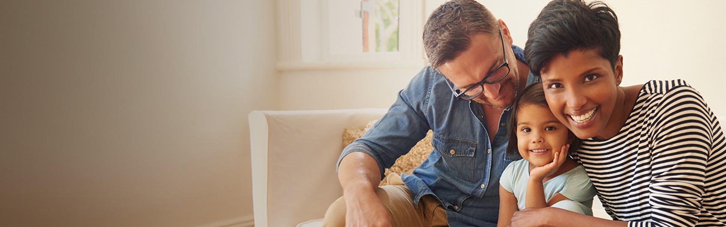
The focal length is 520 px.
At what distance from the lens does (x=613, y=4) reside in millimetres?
1782

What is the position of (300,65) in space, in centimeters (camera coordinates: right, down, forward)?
(-35, -27, 288)

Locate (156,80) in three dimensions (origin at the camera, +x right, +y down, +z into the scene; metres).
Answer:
(-0.97, -0.15, 2.42)

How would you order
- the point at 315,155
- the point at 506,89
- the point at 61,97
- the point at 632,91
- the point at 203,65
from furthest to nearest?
the point at 203,65
the point at 61,97
the point at 315,155
the point at 506,89
the point at 632,91

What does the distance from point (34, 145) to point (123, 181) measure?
0.40m

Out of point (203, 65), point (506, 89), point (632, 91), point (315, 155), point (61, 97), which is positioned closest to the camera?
point (632, 91)

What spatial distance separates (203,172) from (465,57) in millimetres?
1839

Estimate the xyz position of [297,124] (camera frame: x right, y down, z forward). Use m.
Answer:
(-0.21, 0.04, 1.69)

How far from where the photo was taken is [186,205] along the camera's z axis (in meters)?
2.61

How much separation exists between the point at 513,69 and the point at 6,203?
2.04 m

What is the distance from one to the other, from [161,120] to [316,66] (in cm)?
86

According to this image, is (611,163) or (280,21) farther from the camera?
(280,21)

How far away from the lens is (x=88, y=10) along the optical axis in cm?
220

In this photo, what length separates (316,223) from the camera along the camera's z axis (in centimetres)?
165

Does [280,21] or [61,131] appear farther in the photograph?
[280,21]

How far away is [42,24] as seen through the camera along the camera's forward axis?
208 cm

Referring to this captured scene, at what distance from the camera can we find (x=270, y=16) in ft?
9.51

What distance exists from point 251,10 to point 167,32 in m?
0.50

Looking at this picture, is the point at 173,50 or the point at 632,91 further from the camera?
the point at 173,50

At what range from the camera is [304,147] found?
1.69m

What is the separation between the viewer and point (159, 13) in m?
2.42

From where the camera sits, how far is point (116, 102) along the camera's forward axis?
230 cm

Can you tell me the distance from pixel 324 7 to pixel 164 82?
1.01m
